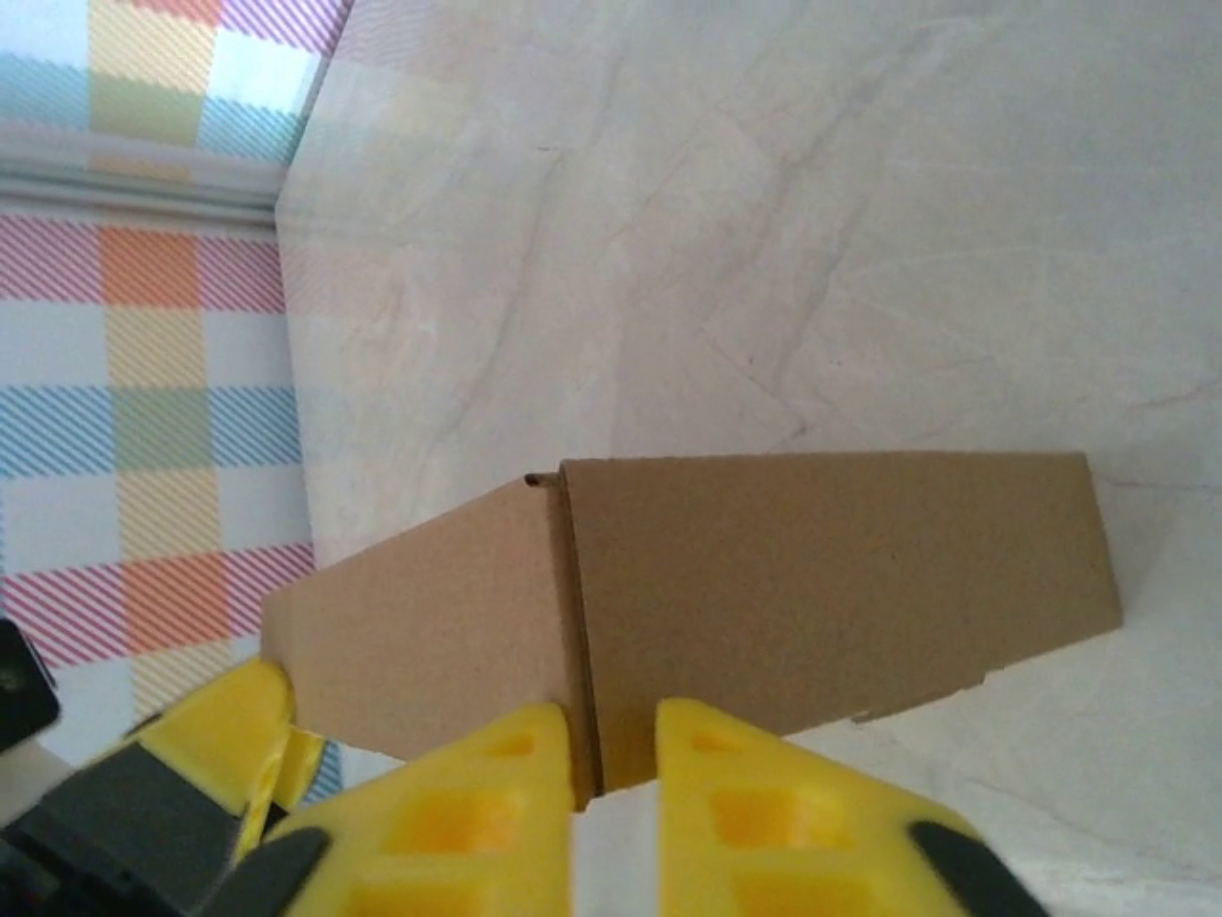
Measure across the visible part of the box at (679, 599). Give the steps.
Real size ≈ 20.5 cm
Endpoints: (299, 707), (1091, 484)
Apparent size = √((1091 − 299)² + (707 − 484)²) = 823 px
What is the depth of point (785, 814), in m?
0.072
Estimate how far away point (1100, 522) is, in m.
0.166
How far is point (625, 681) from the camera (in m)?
0.094
